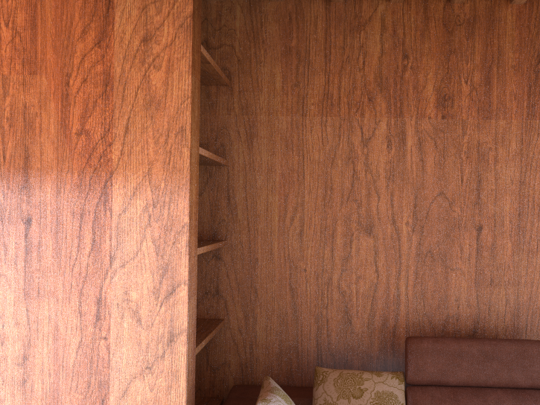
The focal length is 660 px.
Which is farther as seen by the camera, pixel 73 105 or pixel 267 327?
pixel 267 327

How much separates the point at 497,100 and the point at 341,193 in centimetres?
85

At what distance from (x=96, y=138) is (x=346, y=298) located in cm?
140

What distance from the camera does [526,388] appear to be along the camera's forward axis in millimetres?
2800

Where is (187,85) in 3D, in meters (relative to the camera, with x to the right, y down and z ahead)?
(-0.29, -0.41, 2.34)

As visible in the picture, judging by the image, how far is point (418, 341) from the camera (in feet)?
9.43

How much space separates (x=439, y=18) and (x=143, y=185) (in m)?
1.65

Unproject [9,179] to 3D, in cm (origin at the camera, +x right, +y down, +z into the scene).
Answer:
(-92, -8, 239)

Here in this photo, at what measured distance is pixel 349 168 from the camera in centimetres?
312

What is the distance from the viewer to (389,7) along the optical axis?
311 cm

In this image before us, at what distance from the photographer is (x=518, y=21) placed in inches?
120

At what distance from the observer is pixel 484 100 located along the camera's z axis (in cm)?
306

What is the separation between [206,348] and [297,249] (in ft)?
2.12

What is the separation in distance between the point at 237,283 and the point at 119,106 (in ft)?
3.74

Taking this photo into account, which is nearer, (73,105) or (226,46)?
(73,105)

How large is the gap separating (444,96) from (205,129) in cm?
114

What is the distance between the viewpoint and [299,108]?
10.3 feet

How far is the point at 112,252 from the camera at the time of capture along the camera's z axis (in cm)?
236

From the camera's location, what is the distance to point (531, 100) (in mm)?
3045

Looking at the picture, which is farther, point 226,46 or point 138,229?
point 226,46

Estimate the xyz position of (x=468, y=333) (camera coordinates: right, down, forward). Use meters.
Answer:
(0.94, 0.62, 3.06)
